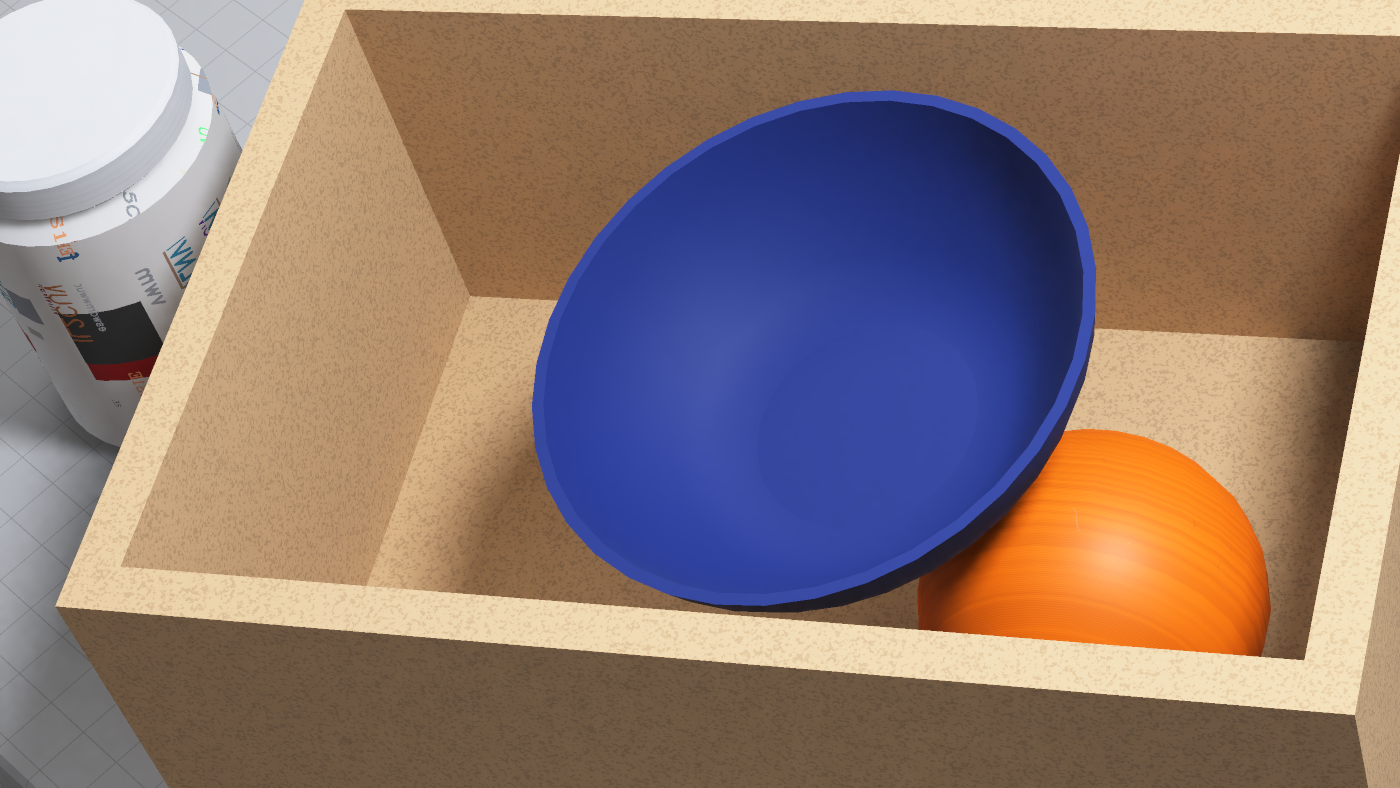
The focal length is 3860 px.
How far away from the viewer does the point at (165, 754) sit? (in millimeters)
935

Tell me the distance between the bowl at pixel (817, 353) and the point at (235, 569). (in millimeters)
153

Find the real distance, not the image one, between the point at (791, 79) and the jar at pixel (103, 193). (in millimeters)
180

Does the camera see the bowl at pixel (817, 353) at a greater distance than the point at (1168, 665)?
Yes

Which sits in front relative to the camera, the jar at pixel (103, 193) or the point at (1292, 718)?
point at (1292, 718)

